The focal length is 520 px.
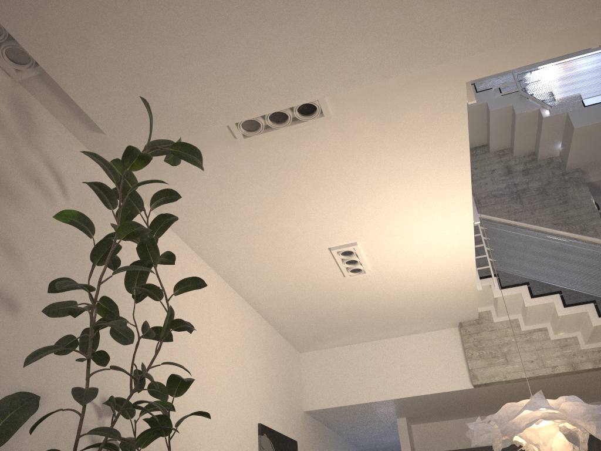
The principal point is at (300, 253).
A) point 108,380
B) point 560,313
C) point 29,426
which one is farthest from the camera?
point 560,313

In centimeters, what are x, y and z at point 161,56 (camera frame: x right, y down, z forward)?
(-74, -105, 277)

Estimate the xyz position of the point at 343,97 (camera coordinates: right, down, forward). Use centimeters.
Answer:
(27, -98, 327)

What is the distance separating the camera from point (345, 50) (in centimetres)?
281

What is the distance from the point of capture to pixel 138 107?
3.07m

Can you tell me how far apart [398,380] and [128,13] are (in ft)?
18.3

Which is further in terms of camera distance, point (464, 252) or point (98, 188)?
point (464, 252)

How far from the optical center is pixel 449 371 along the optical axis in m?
6.71

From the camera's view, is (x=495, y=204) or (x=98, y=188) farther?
(x=495, y=204)

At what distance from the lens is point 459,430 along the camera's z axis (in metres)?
8.08

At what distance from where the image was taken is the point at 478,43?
2.82 metres

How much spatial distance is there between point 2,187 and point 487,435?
12.1 feet

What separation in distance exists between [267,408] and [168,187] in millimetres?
2954

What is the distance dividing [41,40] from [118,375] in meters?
2.00

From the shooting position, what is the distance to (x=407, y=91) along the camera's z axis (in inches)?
128

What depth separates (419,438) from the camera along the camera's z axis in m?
8.21

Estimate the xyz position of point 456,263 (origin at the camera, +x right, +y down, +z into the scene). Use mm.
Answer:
(1602, 101, 5342)

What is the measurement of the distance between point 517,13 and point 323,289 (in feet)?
11.5

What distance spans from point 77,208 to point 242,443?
2.81 m

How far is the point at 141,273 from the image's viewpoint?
2.82 metres

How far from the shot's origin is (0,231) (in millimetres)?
2660

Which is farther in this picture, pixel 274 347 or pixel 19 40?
pixel 274 347

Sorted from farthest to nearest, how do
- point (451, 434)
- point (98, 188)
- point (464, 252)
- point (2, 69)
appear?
point (451, 434), point (464, 252), point (2, 69), point (98, 188)
